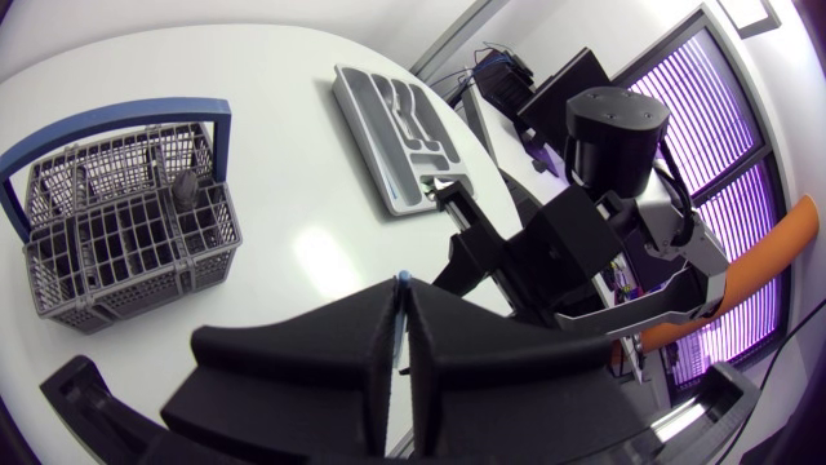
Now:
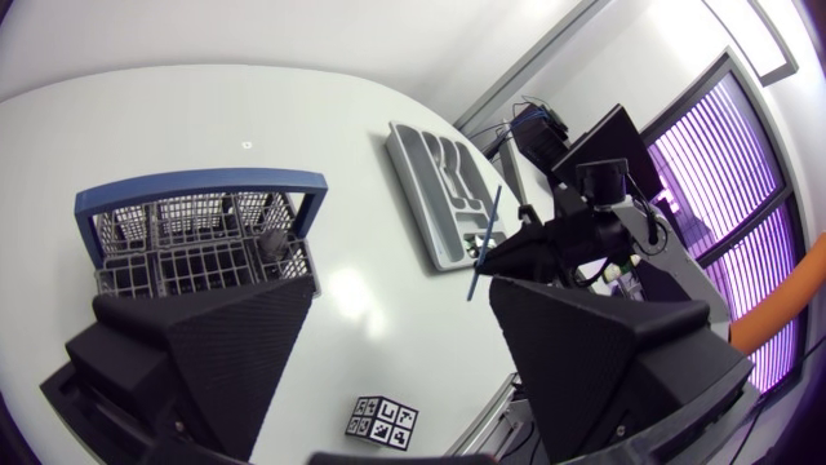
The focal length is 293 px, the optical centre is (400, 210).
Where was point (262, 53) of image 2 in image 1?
[202, 13]
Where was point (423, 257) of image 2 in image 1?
[377, 204]
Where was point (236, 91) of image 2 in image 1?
[174, 52]
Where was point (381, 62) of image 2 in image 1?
[328, 11]
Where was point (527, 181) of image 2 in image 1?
[491, 126]
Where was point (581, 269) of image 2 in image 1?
hidden
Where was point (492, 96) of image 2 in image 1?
[448, 38]
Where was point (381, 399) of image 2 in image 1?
hidden
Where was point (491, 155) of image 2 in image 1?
[453, 103]
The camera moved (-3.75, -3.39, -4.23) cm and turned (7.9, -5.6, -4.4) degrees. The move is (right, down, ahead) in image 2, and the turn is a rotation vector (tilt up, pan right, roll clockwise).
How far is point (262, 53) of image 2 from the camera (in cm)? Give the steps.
Same point in image 1: (202, 13)
Lens distortion: too large to triangulate
Estimated depth ≈ 58.0 cm
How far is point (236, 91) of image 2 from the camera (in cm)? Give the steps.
Same point in image 1: (174, 52)
Lens distortion: too large to triangulate
Estimated depth ≈ 50.3 cm
